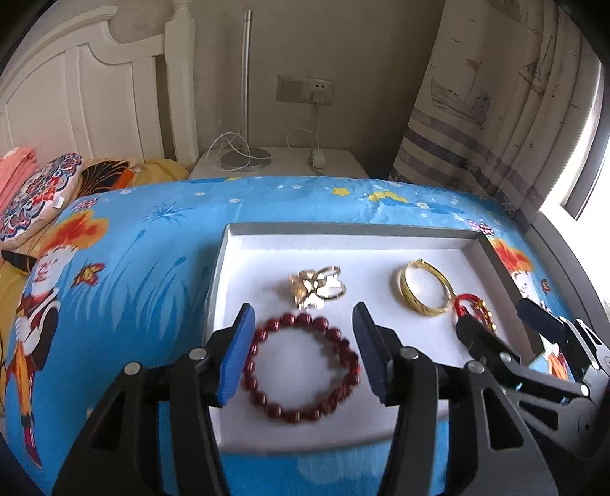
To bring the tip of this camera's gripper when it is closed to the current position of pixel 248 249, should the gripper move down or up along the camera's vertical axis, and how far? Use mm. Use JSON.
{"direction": "up", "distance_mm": 36}

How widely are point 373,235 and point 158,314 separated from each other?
20.3cm

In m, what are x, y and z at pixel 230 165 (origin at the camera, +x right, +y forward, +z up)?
(-0.205, 0.605, 0.241)

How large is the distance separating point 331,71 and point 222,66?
1.097ft

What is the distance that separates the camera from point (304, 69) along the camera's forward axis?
560 mm

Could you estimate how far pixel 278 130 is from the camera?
2.288ft

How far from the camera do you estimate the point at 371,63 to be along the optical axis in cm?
55.1

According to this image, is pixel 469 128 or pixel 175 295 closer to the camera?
pixel 175 295

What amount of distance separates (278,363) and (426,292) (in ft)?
0.484

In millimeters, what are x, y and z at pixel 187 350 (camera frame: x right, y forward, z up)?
(-83, 144, -71)

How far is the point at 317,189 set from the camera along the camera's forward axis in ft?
0.942

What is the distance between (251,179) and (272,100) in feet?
1.646

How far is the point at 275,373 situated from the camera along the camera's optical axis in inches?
5.49

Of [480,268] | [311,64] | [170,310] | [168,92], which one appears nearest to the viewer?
[170,310]

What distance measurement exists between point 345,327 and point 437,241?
0.494 feet

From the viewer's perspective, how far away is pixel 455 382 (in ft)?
0.208

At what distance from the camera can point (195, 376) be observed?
0.208ft

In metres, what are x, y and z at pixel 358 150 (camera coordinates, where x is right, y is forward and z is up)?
(0.197, 0.780, 0.365)

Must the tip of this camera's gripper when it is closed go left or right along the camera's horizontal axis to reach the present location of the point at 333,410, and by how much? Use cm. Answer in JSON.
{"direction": "right", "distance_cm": 1.8}

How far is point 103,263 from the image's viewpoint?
6.87 inches

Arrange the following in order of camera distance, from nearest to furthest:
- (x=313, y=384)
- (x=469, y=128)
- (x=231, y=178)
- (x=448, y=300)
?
(x=313, y=384), (x=448, y=300), (x=231, y=178), (x=469, y=128)

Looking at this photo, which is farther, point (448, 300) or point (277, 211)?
point (277, 211)

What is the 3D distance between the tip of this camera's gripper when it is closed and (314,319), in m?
0.037

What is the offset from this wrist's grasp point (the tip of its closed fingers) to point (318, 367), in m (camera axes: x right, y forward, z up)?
(0.010, 0.015, -0.044)

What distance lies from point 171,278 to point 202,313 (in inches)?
1.86

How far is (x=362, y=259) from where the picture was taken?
8.57 inches

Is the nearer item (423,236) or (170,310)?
(170,310)
